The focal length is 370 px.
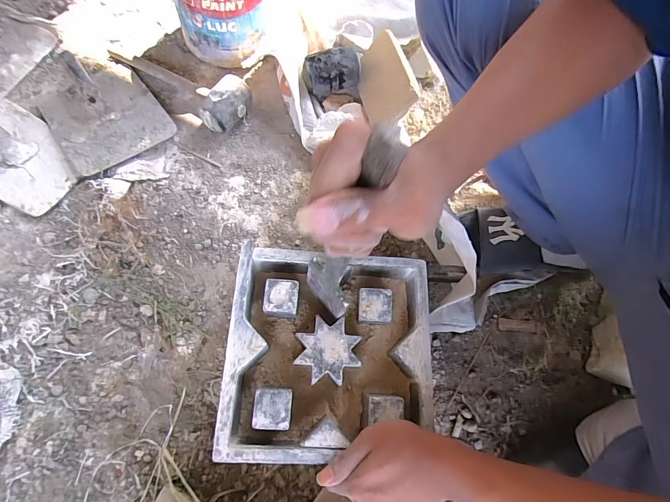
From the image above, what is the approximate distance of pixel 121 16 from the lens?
70.0 centimetres

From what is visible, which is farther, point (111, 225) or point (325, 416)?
point (111, 225)

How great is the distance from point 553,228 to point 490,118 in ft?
0.995

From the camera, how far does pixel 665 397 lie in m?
0.346

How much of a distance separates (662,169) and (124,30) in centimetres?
85.0

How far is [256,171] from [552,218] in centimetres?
45.5

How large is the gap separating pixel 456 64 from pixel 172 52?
55.9cm

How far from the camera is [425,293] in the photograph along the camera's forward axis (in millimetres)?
440

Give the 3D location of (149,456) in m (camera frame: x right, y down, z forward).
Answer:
(-0.238, 0.264, 0.471)

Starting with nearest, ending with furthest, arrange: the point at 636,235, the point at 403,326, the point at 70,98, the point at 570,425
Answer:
1. the point at 636,235
2. the point at 403,326
3. the point at 570,425
4. the point at 70,98

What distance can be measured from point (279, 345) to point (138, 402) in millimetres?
217

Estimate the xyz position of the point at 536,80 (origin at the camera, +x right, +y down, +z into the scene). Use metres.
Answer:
(0.145, -0.123, 0.264)

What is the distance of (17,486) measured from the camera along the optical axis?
1.474 ft

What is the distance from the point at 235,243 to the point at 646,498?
1.724 feet

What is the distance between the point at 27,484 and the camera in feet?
1.483

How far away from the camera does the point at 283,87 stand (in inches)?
26.47

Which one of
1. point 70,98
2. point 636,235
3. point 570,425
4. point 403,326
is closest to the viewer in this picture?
point 636,235

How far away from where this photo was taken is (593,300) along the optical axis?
0.586 meters

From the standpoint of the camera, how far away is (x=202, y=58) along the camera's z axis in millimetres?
681

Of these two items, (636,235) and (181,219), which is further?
(181,219)

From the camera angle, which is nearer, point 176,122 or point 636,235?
point 636,235

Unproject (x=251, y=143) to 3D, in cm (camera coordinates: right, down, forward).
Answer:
(-14.6, -18.8, 64.2)

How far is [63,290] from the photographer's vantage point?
1.720 ft
